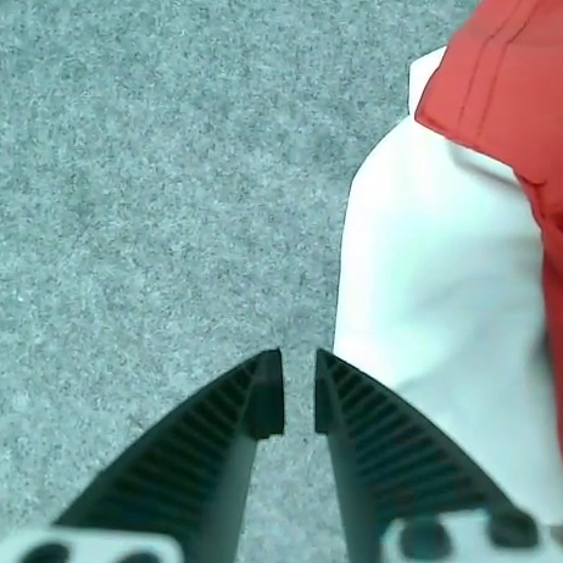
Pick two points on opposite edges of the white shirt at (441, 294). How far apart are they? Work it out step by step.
Physical span ≈ 6.3 cm
Opposite edges: (338, 307), (539, 282)
Apparent span = √((539 - 338)² + (307 - 282)²) = 203 px
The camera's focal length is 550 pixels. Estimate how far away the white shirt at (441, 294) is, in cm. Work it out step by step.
Depth = focal length × physical span / apparent span = 550 × 6.3 / 203 = 17.1 cm
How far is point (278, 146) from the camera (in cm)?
22.3
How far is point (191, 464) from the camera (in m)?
0.093
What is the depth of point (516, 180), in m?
0.159
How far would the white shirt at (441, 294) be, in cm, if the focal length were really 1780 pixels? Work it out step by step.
Depth = focal length × physical span / apparent span = 1780 × 6.3 / 203 = 55.2 cm
